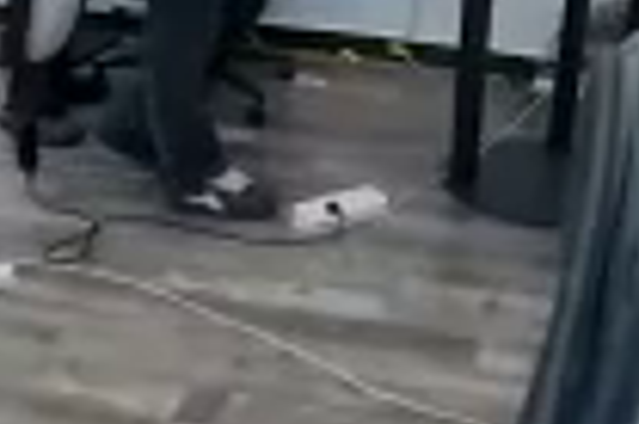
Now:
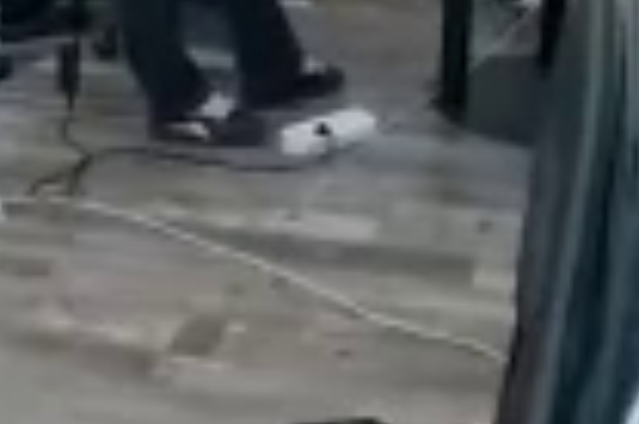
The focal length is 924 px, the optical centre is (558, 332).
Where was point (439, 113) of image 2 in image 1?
[449, 194]
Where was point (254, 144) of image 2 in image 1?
[266, 218]
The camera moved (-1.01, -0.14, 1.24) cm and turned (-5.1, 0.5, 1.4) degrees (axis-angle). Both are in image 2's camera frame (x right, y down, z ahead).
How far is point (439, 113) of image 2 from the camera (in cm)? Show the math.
Same point in image 1: (449, 194)
Lens distortion: small
Corrected for the turn = (449, 194) rotated by (5.1, -0.5, -1.4) degrees = (434, 111)
Disparity in x = 434 - 439 = -5 px, too small to triangulate
Estimated depth ≈ 239.6 cm
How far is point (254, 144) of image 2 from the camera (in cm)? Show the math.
Same point in image 1: (266, 218)
Lens distortion: too large to triangulate
Estimated depth ≈ 217.5 cm
